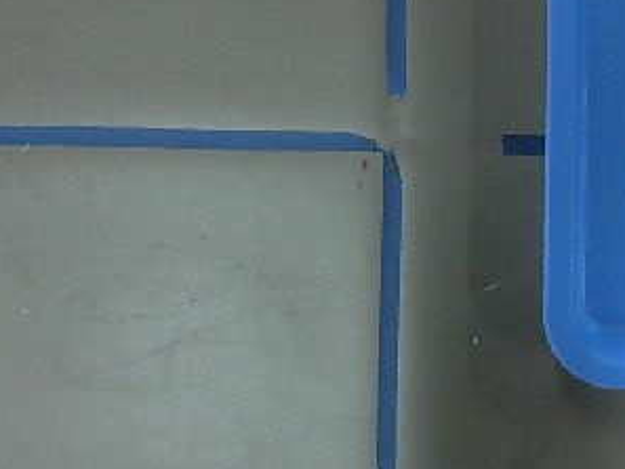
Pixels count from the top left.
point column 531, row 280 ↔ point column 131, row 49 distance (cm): 23.2
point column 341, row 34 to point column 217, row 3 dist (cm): 6.3
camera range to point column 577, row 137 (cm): 45.8
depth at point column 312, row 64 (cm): 49.2
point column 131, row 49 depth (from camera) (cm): 50.1
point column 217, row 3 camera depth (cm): 49.1
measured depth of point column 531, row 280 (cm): 50.0
